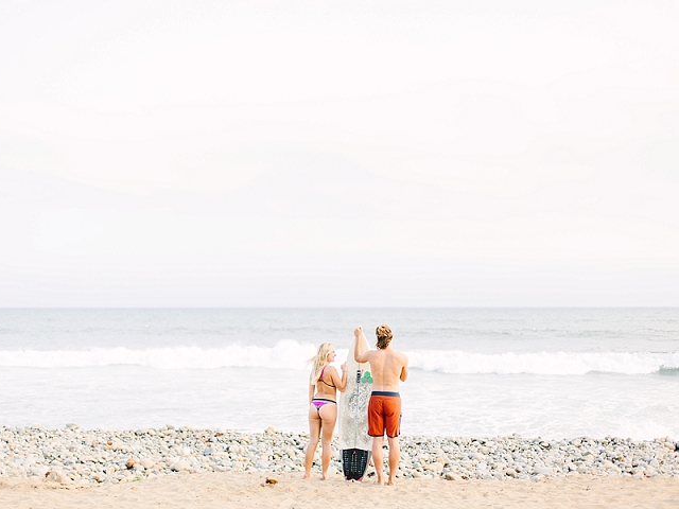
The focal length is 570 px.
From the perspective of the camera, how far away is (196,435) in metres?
10.7

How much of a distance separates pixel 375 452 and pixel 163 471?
3.30 m

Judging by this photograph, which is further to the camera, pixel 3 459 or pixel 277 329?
pixel 277 329

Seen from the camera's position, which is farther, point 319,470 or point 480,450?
point 480,450

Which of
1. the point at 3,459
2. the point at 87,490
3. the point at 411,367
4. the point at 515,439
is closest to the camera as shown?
the point at 87,490

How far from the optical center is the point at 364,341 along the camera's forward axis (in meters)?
7.23

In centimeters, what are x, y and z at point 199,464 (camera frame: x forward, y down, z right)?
(877, 321, -212)

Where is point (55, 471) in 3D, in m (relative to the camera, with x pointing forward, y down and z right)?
(7.88, 2.96, -3.86)

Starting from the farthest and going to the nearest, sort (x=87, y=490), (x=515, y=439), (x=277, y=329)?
(x=277, y=329) → (x=515, y=439) → (x=87, y=490)

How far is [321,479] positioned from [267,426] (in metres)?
4.71

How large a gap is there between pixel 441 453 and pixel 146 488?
4.72 meters

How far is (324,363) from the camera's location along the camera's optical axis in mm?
7167

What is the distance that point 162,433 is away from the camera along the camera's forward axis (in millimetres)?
10859

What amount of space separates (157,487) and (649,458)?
7480mm

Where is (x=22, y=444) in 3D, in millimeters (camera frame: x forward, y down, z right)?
(9933, 3273, -5423)

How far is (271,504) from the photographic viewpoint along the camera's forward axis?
6.52 m

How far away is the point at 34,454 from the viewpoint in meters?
9.31

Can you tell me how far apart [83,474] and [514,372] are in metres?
17.4

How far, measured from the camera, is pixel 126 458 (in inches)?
360

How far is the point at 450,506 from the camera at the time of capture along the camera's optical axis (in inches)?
254

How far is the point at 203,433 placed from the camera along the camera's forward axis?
35.7ft

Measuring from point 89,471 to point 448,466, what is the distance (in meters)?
5.30
